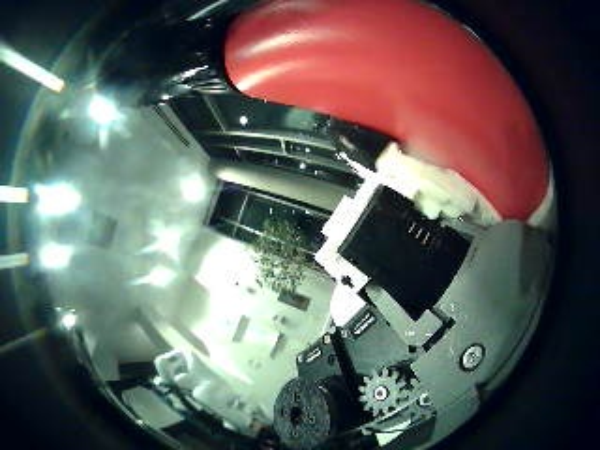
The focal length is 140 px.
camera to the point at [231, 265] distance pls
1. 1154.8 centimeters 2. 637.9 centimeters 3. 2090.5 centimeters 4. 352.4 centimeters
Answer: 4
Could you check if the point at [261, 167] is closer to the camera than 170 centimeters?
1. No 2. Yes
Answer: 1
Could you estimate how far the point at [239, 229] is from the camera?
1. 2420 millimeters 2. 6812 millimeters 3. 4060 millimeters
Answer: 3
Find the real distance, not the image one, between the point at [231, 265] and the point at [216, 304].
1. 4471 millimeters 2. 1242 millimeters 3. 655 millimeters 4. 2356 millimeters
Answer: 2
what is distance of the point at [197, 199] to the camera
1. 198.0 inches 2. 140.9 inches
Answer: 2
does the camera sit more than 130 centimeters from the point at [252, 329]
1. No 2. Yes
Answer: 2
